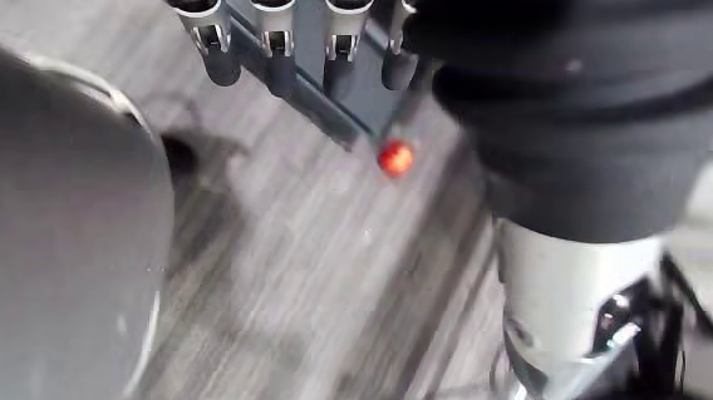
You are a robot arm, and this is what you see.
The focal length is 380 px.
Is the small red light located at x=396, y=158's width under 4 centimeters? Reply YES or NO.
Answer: NO
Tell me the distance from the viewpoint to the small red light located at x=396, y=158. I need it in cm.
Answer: 72.7 centimeters
